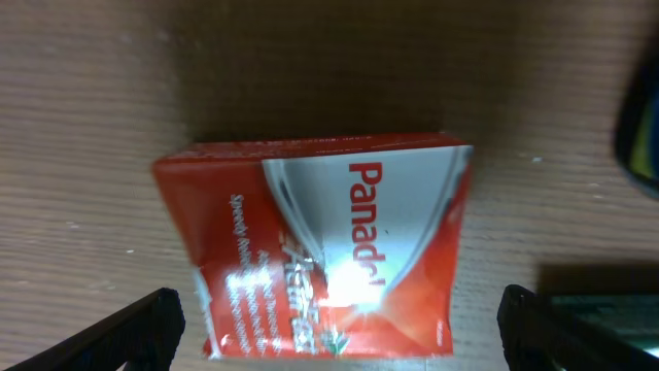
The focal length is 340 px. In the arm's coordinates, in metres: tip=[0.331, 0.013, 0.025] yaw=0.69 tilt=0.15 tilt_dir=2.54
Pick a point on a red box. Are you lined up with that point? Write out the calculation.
Red box: at (320, 247)
Going straight down, the gripper lands at: (329, 295)
Error right in the picture ≈ -0.002 m
Error up in the picture ≈ 0.016 m
Picture right, in the arm's axes = (cos(yaw), sin(yaw)) = (cos(0.69), sin(0.69)) = (0.771, 0.637)
Picture up, in the arm's axes = (-sin(yaw), cos(yaw)) = (-0.637, 0.771)
Move = error right * picture right + error up * picture up = -0.002 * (0.771, 0.637) + 0.016 * (-0.637, 0.771) = (-0.012, 0.011) m
New position = tip + move = (0.331, 0.013) + (-0.012, 0.011) = (0.319, 0.024) m
Distance to move = sqrt((-0.012)^2 + 0.011^2) = 0.016 m
Lined up (within 0.02 m)? 0.016 < 0.02, so yes
